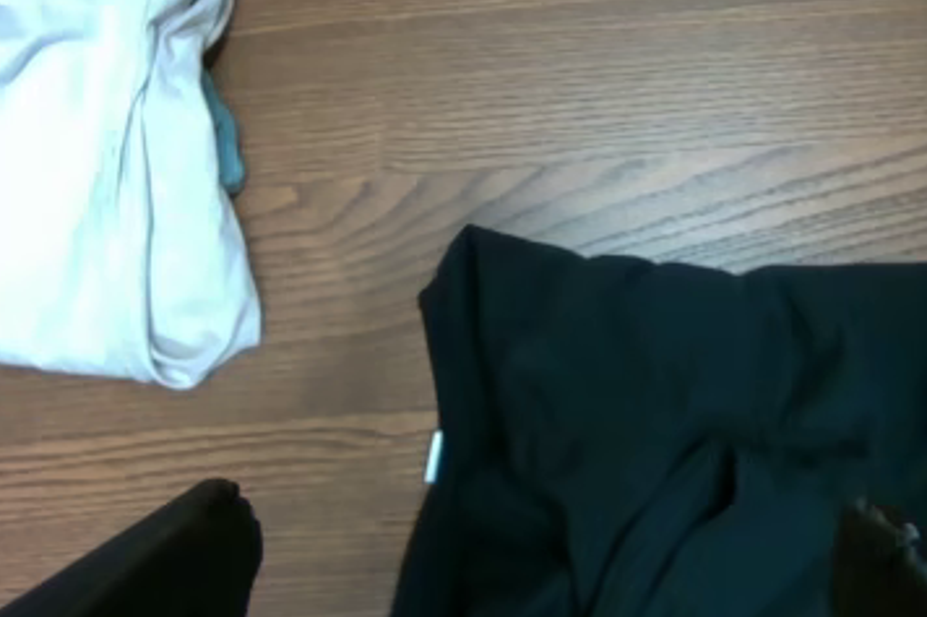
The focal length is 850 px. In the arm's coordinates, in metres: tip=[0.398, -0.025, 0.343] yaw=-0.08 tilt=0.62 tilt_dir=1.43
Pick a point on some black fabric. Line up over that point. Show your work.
Black fabric: at (683, 404)
Where the gripper would land: (511, 402)
Offset right in the image ≈ 0.086 m
Offset up in the image ≈ -0.001 m
Image right, in the arm's axes = (cos(yaw), sin(yaw)) = (cos(-0.08), sin(-0.08)) = (0.997, -0.080)
Image up, in the arm's axes = (-sin(yaw), cos(yaw)) = (0.080, 0.997)
Move = offset right · image right + offset up · image up = 0.086 · (0.997, -0.080) + (-0.001) · (0.080, 0.997) = (0.086, -0.008) m
Goal = tip + move = (0.398, -0.025) + (0.086, -0.008) = (0.484, -0.033) m
Distance to move = √(0.086² + (-0.008)²) = 0.086 m
Lined up before moving (within 0.02 m)? 0.086 ≥ 0.02, so no
